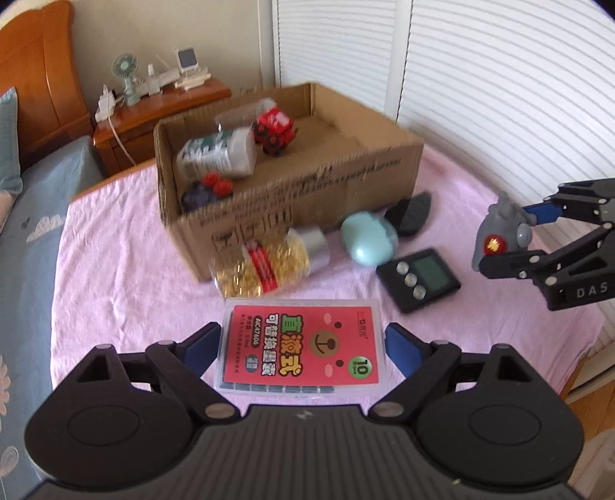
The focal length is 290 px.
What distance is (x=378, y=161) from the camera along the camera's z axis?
0.24m

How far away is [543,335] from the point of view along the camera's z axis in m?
0.20

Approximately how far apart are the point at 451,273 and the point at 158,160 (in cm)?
30.8

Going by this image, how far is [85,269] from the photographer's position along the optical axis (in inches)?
10.19

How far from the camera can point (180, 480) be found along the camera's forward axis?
36mm

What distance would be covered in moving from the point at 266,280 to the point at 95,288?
0.645 ft

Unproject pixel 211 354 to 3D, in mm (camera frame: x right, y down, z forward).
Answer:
(-44, 46, 126)

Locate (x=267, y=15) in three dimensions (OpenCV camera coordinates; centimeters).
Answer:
(-16.1, -106.9, 92.3)

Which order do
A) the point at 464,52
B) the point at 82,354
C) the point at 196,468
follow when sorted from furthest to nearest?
1. the point at 464,52
2. the point at 82,354
3. the point at 196,468

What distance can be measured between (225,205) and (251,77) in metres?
1.27

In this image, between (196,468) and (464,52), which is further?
(464,52)

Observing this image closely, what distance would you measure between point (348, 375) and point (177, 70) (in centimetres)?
120.7

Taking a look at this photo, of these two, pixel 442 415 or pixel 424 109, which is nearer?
pixel 442 415

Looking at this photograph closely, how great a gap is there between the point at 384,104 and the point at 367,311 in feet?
2.48

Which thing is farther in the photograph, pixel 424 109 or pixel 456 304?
pixel 424 109

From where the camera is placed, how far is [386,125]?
0.29 m

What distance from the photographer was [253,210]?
21.6 centimetres

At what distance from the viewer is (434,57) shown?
459 millimetres

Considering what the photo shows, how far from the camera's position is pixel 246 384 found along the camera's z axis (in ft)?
0.42

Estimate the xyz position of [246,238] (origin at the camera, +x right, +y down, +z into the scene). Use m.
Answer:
(-0.047, -0.016, 0.233)

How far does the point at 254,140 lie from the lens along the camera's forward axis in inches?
13.07

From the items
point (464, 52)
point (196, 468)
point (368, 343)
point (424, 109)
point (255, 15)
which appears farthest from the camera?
point (255, 15)

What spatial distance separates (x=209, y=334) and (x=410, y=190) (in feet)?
0.85
